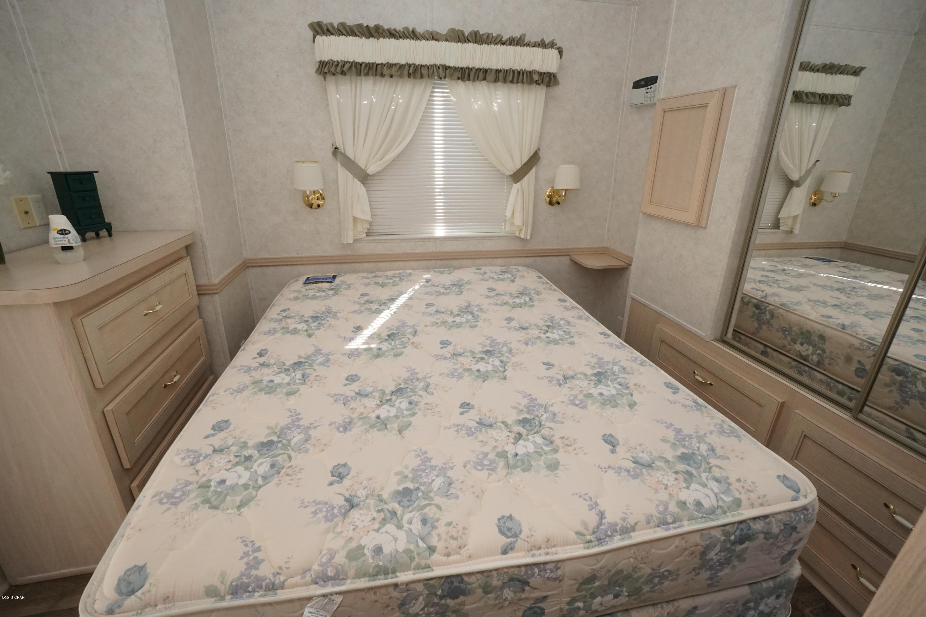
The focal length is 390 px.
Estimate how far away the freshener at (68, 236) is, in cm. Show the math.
Edges: (58, 214), (69, 263)
Actual size ≈ 16.6 cm
Size in the image = √((69 - 58)² + (263 - 214)²) = 50 px
Depth = focal length · actual size / size in the image = 390 · 16.6 / 50 = 129.5 cm
